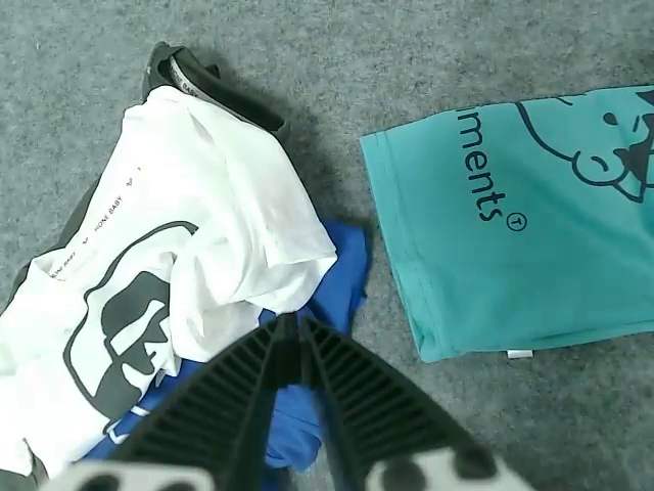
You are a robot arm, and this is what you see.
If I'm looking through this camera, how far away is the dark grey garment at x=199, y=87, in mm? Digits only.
294

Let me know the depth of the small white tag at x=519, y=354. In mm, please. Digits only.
272

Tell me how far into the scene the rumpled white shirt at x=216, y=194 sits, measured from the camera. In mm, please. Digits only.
220

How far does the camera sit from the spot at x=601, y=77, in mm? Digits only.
285

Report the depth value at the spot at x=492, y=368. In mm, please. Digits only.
274

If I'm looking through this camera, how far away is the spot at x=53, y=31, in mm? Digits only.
355

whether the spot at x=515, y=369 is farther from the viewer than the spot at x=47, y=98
no

